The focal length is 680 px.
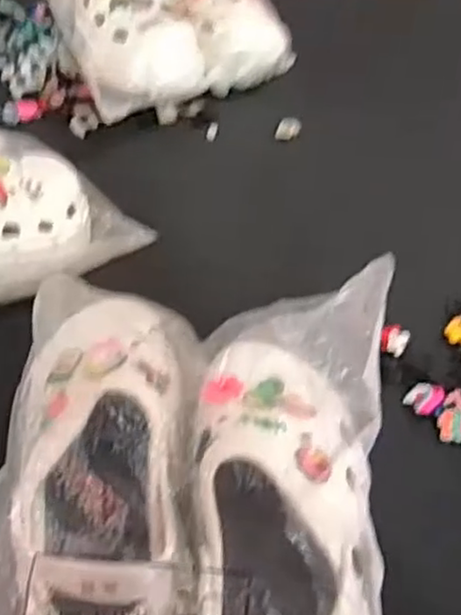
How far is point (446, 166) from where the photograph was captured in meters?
0.779

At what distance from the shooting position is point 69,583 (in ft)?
1.061

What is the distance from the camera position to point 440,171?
2.552 feet

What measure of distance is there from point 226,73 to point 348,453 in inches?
20.33

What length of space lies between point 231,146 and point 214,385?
402 mm

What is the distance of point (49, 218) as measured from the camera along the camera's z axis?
1.889 feet

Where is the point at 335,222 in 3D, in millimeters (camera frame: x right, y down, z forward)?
(110, -89, 716)

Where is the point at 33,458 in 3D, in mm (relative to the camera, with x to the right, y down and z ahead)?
(-114, 88, 389)

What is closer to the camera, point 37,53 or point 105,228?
point 105,228

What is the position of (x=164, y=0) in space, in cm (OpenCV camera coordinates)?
(-7.2, -33.1, 75.9)

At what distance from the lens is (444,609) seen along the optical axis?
1.352 ft

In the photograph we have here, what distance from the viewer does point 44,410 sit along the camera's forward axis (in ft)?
1.405

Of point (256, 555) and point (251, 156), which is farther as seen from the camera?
point (251, 156)

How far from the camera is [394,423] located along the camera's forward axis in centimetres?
49.6

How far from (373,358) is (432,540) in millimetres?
126

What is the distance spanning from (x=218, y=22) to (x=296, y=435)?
0.542 metres

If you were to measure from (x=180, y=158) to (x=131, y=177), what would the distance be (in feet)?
0.195

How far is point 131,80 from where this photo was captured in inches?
28.53

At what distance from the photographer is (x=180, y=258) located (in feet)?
2.103

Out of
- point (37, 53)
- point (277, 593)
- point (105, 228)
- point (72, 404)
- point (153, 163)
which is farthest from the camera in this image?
point (37, 53)

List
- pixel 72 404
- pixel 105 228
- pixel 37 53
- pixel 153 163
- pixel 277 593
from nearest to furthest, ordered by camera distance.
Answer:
1. pixel 277 593
2. pixel 72 404
3. pixel 105 228
4. pixel 153 163
5. pixel 37 53

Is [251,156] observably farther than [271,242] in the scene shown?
Yes

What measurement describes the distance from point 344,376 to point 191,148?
41.0 cm
